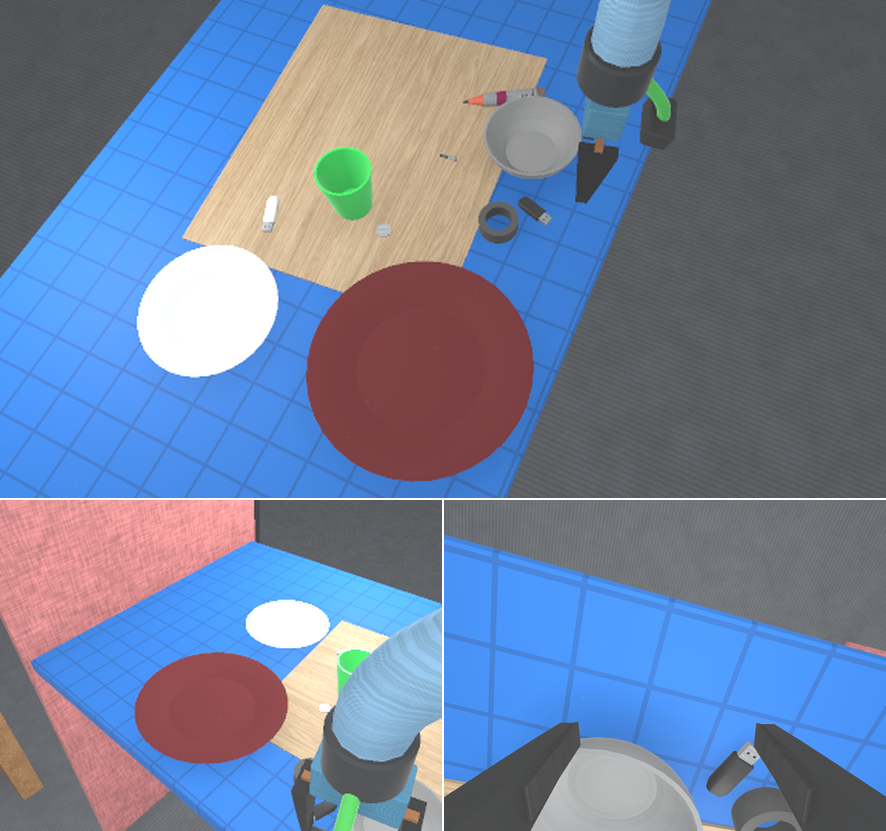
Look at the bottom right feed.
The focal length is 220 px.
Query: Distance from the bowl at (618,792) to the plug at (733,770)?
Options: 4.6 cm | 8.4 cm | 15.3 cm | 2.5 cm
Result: 8.4 cm
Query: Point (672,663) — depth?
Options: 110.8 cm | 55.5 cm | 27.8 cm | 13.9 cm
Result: 13.9 cm
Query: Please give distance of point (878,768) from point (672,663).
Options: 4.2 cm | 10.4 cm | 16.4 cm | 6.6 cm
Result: 16.4 cm
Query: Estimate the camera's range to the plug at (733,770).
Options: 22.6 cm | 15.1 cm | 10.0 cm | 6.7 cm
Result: 15.1 cm
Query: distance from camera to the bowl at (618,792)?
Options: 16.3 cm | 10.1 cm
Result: 16.3 cm
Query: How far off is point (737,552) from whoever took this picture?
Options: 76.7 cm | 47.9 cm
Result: 76.7 cm
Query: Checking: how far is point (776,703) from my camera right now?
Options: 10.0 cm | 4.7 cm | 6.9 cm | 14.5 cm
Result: 14.5 cm
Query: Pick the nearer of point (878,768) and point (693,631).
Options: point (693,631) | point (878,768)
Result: point (693,631)
